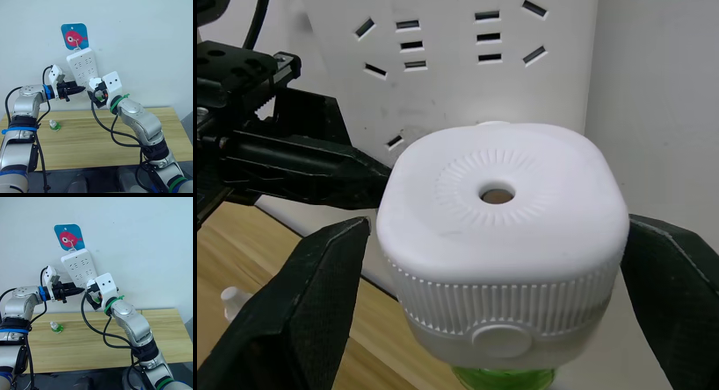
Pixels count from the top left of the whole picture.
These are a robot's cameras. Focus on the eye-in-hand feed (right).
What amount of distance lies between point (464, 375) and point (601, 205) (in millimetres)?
69

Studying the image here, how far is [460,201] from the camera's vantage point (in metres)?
0.080

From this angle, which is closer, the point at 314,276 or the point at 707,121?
the point at 314,276

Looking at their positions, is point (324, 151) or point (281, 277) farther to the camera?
point (324, 151)

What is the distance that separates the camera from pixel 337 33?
10.6 cm

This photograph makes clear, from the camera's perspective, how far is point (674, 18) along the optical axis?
118mm

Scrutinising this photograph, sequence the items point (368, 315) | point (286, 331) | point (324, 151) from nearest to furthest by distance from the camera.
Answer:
point (286, 331), point (324, 151), point (368, 315)

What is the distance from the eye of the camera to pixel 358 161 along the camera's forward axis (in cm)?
12.6

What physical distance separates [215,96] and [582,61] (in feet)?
0.417

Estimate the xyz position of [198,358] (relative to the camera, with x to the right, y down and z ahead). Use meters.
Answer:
(-0.243, 0.154, 0.320)

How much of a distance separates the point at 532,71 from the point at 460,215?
2.24 inches

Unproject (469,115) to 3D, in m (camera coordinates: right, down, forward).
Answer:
(0.004, -0.027, 0.116)

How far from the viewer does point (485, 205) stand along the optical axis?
0.079m

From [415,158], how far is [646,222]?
6.1 cm

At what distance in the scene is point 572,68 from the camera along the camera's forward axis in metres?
0.104

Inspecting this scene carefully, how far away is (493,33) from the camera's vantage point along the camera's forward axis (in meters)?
0.101

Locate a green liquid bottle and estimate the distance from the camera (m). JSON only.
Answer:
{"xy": [498, 385], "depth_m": 0.103}

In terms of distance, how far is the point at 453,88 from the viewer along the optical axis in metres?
0.112
